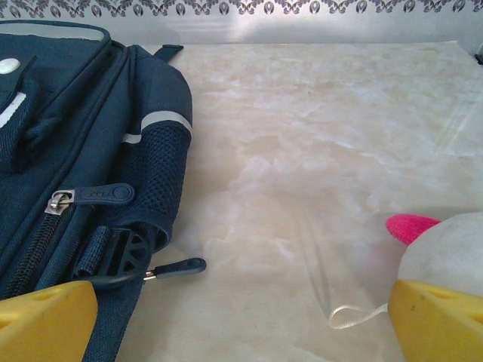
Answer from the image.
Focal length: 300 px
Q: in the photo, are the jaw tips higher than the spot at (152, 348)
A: yes
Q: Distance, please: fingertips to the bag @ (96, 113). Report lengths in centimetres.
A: about 16.6 centimetres
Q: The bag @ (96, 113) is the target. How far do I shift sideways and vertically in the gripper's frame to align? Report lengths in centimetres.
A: 9.8 centimetres left / 2.9 centimetres up
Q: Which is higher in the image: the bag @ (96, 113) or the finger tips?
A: the bag @ (96, 113)
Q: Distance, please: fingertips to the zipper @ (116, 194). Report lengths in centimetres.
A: about 10.2 centimetres
